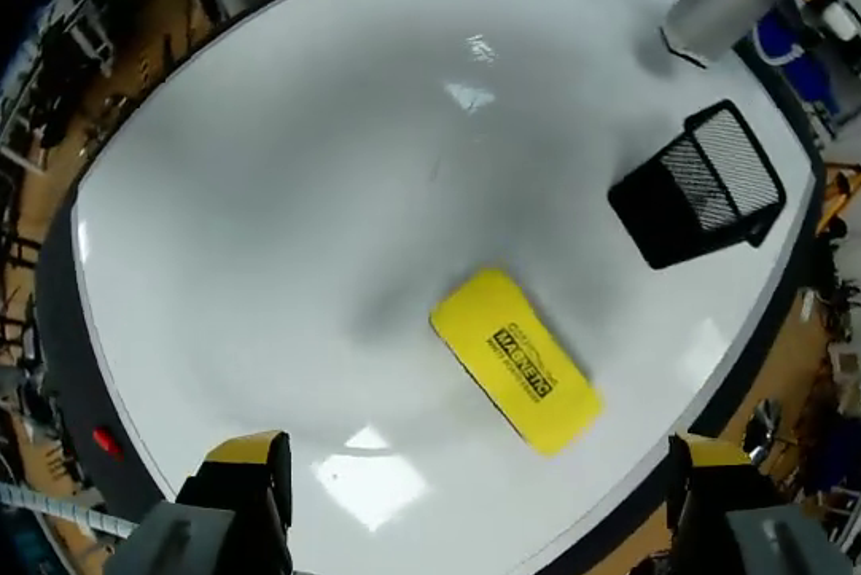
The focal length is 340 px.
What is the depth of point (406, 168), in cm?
21.0
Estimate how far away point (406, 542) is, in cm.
18.1
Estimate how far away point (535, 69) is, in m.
0.23
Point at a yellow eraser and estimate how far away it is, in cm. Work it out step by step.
Pixel: (487, 322)
Opposite edges: (483, 389), (549, 336)
Size in pixels = √((549 − 483)² + (389 − 336)²) = 85 px
Physical size ≈ 4.7 cm
Depth = focal length × physical size ÷ size in pixels = 340 × 4.7 ÷ 85 = 18.8 cm
